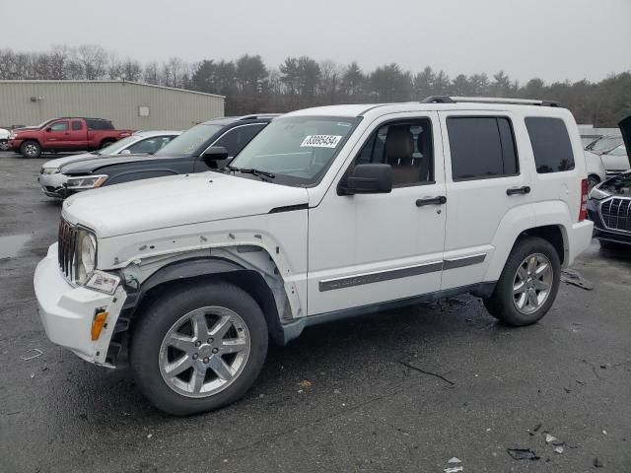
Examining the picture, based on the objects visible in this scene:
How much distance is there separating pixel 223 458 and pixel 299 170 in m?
1.99

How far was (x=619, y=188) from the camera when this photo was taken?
835 centimetres

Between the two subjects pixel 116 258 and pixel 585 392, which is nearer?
pixel 116 258

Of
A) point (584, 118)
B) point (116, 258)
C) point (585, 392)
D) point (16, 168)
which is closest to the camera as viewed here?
point (116, 258)

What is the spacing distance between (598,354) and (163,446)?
355 centimetres

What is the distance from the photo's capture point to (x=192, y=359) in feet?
10.9

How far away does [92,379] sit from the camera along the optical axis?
3803mm

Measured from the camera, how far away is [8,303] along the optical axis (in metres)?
5.38

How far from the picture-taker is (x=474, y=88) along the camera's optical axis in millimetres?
30016

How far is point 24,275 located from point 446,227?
5.01 meters

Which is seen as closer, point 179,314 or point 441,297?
point 179,314

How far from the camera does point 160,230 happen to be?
3.08 meters

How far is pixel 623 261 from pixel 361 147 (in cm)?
601

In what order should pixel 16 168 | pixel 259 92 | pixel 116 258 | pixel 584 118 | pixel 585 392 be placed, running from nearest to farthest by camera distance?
1. pixel 116 258
2. pixel 585 392
3. pixel 16 168
4. pixel 584 118
5. pixel 259 92

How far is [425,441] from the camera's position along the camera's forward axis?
3.13 meters

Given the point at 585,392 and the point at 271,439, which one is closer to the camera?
the point at 271,439

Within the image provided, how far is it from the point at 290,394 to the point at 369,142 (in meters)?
1.89

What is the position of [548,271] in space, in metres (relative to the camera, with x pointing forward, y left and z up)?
(5.07, -2.21, -0.33)

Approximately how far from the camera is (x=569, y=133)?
5141 millimetres

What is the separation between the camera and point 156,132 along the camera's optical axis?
12344 millimetres

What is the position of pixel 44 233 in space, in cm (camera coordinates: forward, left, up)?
(893, 452, 6)

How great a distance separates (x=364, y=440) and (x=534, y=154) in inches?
121

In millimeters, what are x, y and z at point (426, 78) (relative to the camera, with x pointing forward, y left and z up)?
(31047, -6434, 9179)
